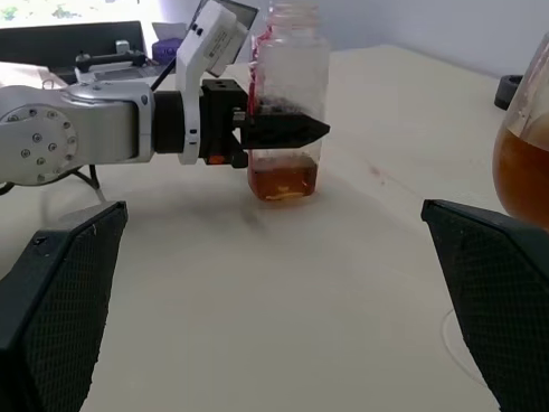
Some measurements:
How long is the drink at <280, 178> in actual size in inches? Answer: around 2.3 inches
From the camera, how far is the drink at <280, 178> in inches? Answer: around 14.9 inches
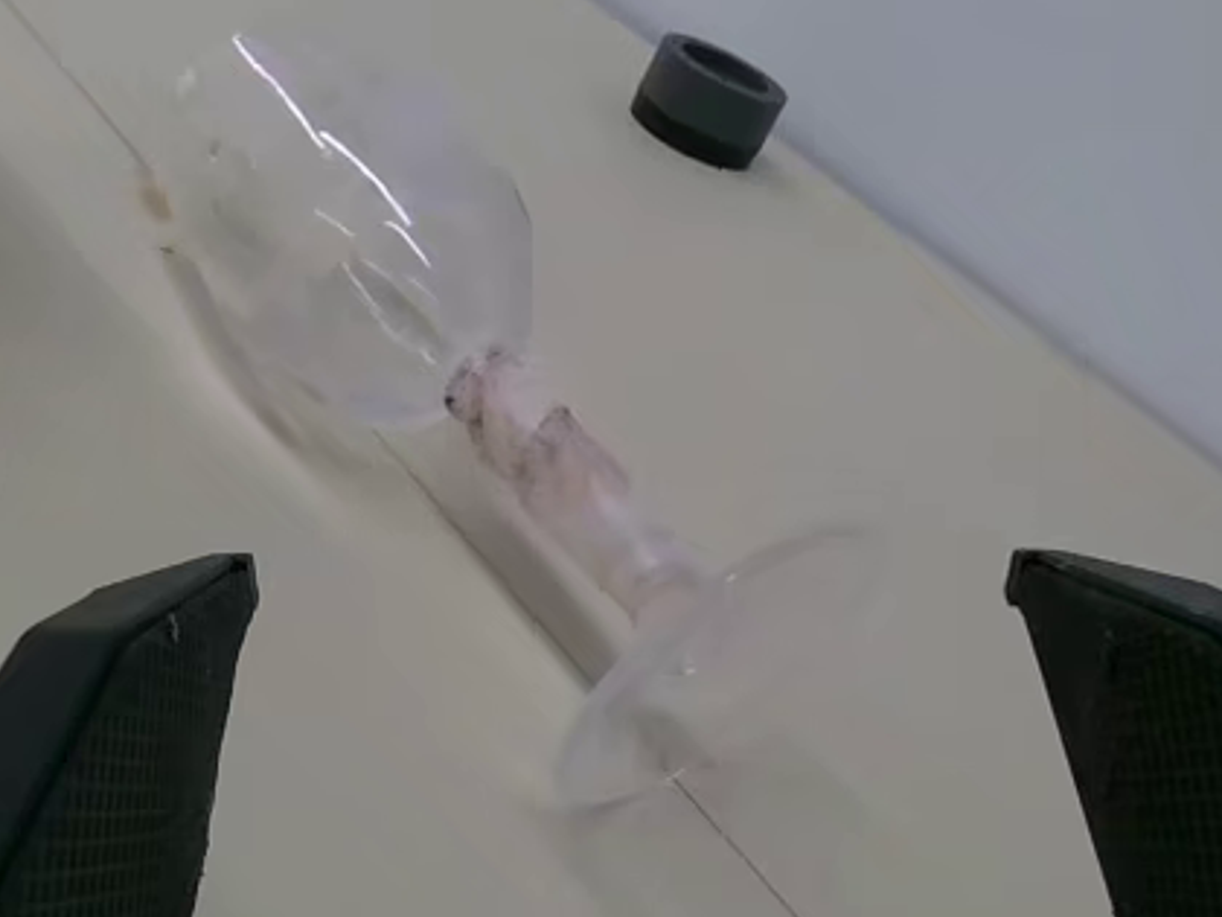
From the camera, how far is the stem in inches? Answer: around 9.1 inches
